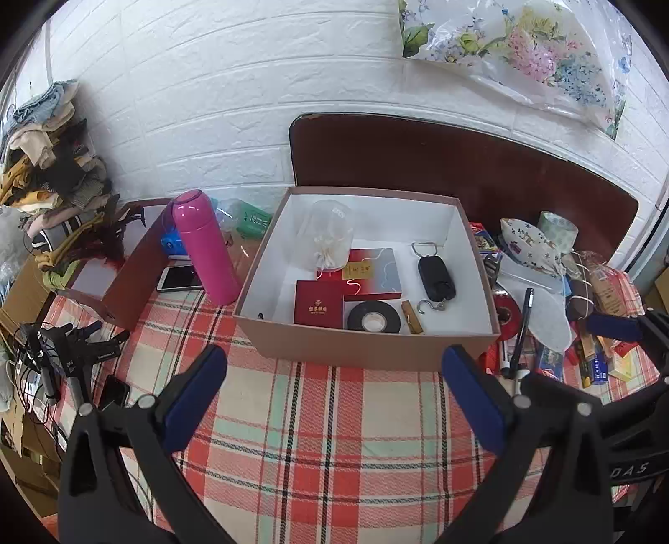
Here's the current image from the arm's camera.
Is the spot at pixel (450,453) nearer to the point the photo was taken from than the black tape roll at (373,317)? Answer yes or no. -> yes
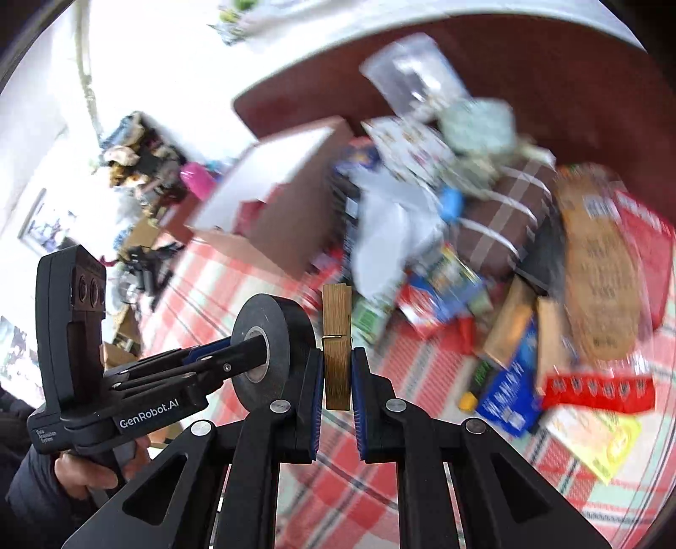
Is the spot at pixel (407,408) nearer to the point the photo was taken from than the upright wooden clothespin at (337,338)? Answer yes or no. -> yes
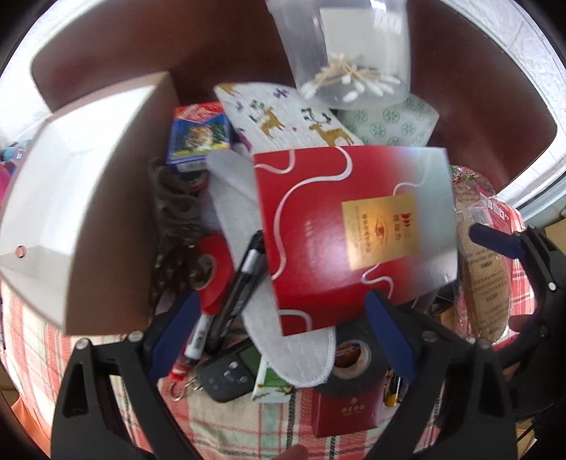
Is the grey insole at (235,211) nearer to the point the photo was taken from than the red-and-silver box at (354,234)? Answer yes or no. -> no
